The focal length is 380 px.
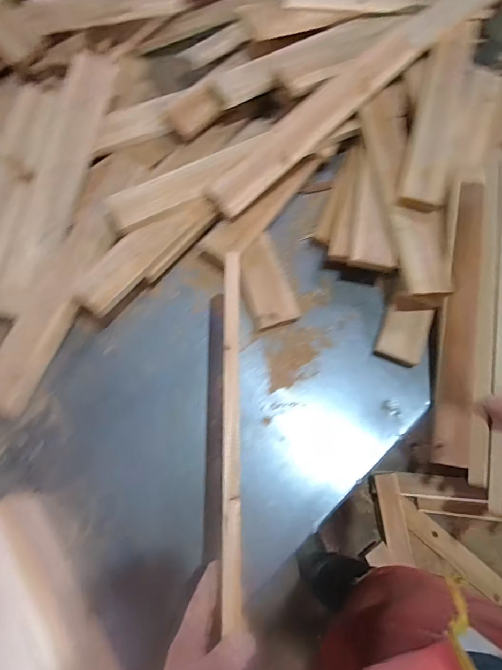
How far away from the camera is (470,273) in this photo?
0.57 m

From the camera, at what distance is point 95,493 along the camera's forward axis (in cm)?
56.1

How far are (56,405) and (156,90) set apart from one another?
69.0cm

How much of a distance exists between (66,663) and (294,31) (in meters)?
1.09

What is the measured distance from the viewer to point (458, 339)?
58.4 centimetres

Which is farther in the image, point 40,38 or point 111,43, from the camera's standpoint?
point 111,43

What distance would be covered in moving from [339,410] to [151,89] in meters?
0.78

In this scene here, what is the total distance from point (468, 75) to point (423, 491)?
1121mm

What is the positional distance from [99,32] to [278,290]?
0.73m

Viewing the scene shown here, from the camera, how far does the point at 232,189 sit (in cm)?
65.0

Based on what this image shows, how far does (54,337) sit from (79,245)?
16.7 centimetres

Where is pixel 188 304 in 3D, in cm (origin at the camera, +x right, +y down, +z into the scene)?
(-10.8, -5.2, 66.0)

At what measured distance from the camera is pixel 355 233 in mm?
662

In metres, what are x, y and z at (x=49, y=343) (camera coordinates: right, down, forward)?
(-0.331, 0.014, 0.632)

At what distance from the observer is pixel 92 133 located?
0.70m

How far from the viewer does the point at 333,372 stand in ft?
2.06

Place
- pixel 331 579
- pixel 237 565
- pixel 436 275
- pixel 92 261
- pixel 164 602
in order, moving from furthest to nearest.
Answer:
pixel 331 579 → pixel 92 261 → pixel 436 275 → pixel 164 602 → pixel 237 565

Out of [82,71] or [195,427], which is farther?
[82,71]

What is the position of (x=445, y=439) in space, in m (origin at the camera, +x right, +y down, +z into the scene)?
(0.307, 0.166, 0.587)

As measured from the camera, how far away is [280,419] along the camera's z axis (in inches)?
23.56

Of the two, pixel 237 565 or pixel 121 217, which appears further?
pixel 121 217

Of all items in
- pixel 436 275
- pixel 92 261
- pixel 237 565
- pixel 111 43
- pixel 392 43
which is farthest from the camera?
pixel 111 43

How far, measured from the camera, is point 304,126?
685mm
